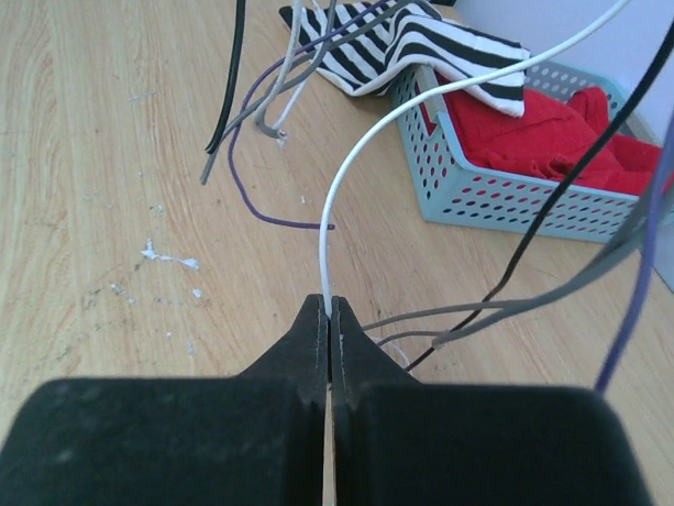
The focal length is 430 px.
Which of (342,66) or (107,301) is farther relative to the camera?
(342,66)

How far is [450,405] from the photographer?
0.032m

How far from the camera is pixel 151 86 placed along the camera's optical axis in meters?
0.387

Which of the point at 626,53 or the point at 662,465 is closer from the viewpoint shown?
the point at 662,465

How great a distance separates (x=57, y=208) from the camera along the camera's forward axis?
296 millimetres

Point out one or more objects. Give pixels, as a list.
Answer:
- thin white wire (356, 150)

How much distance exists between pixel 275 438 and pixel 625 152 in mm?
569

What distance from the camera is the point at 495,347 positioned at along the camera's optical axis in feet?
1.158

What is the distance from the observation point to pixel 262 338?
0.294m

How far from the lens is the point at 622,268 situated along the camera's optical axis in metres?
0.465

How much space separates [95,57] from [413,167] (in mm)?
307

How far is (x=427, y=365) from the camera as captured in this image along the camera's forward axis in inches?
12.74

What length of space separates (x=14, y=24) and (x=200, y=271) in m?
0.287

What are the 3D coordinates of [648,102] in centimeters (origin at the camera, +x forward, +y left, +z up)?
(49.5, -36.4, 17.5)

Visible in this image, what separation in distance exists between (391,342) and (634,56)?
1.536ft

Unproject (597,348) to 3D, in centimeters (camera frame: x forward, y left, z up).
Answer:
(39.0, -24.0, -8.8)

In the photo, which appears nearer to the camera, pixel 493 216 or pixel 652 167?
pixel 493 216

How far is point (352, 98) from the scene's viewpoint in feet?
1.549
